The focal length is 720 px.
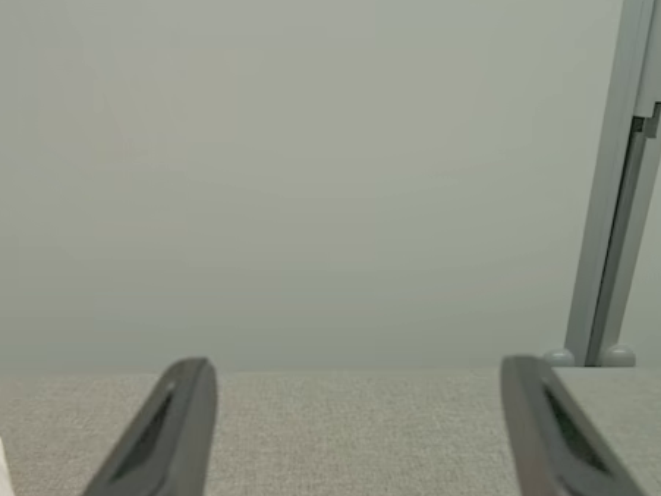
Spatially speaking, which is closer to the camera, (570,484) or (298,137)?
(570,484)

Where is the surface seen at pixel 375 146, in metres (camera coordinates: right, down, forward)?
(0.042, -0.093, 0.683)

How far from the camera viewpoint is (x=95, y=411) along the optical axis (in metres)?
0.407

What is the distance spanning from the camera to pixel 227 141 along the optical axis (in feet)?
2.215

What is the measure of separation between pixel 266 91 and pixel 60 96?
0.582ft

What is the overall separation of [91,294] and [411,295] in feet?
1.031

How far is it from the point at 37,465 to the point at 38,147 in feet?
1.282

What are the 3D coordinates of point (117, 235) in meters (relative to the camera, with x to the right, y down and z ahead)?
(-0.201, -0.010, 0.697)

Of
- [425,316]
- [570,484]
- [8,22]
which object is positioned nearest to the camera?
[570,484]

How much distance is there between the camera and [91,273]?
0.707 meters

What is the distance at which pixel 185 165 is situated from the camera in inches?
26.77

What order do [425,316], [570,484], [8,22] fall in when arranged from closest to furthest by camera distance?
1. [570,484]
2. [8,22]
3. [425,316]

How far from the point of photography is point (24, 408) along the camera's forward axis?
0.411 m

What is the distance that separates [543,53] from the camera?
2.181ft

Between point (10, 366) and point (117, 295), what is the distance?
0.133m

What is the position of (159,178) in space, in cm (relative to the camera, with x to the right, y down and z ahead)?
(-15.7, -6.2, 68.2)

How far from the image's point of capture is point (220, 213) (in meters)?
0.695

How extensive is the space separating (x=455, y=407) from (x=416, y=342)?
0.347m

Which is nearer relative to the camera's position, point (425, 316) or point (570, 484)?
point (570, 484)

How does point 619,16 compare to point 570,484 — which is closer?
point 570,484

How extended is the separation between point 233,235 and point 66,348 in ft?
0.677

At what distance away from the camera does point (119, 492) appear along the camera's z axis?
82 millimetres

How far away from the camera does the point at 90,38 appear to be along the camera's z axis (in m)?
0.642
